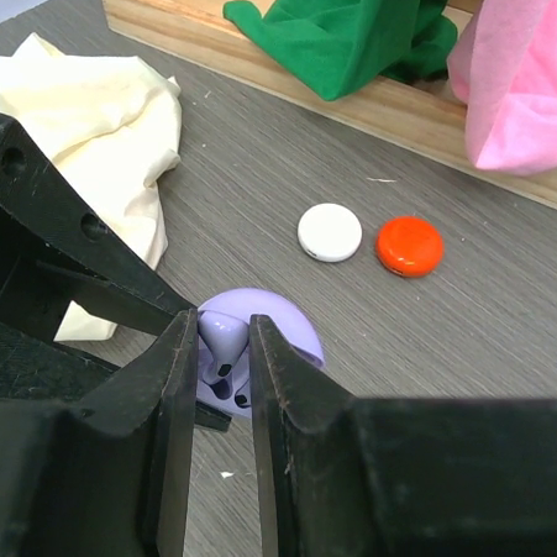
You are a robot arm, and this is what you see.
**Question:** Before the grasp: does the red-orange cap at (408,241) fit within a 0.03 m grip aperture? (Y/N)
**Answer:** N

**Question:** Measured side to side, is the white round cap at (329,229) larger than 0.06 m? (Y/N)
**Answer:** N

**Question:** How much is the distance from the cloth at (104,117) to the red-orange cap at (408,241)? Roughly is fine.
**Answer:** about 0.25 m

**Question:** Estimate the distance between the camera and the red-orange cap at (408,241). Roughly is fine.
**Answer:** about 0.36 m

